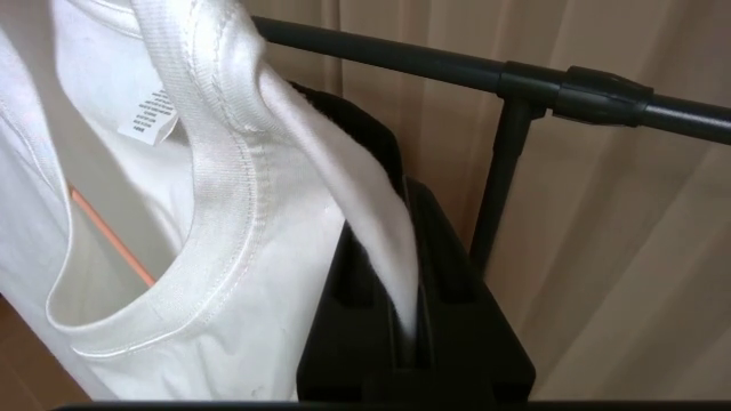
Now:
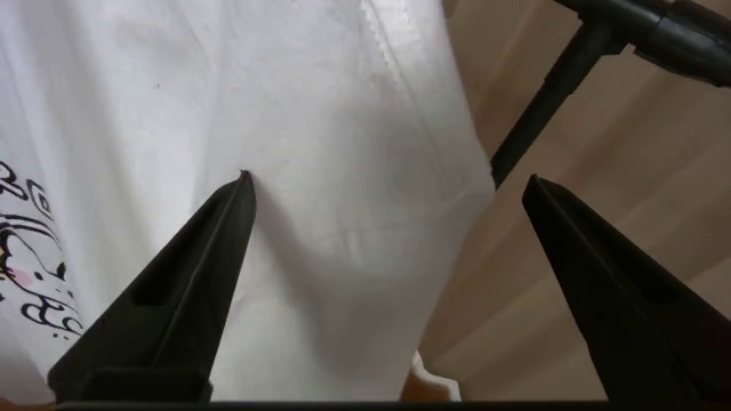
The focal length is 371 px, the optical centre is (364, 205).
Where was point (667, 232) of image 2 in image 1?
[706, 221]
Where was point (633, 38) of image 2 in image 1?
[548, 103]
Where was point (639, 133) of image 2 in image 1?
[635, 136]
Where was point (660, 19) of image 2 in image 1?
[560, 87]
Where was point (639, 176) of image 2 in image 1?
[653, 175]
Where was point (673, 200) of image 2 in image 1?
[697, 189]
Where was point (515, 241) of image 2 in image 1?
[559, 264]
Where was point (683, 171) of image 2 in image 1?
[694, 161]
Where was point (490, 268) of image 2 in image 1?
[545, 297]
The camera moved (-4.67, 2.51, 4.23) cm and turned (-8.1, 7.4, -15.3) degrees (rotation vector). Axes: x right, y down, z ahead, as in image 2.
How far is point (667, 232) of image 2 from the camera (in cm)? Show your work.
Match in image 1: (706, 221)
Lens distortion: small
With the camera's turn undone = (706, 221) rotated by (8.1, -7.4, 15.3) degrees = (616, 244)
Disparity in x = 616 - 667 = -51 px
Pixels from centre = 616 - 364 = 252 px
Depth = (focal length * move right - pixels from centre * move ahead) / disparity = (371 * (-4.67) - 252 * 4.23) / (-51) = (-1732.57 - 1065.96) / (-51) = -2798.53 / (-51) = 54.9 cm
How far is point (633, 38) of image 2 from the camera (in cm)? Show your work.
Match in image 1: (548, 103)
Lens distortion: small
With the camera's turn undone = (548, 103) rotated by (8.1, -7.4, 15.3) degrees = (524, 99)
Disparity in x = 524 - 633 = -109 px
Pixels from centre = 524 - 364 = 160 px
Depth = (focal length * move right - pixels from centre * move ahead) / disparity = (371 * (-4.67) - 160 * 4.23) / (-109) = (-1732.57 - 676.8) / (-109) = -2409.37 / (-109) = 22.1 cm
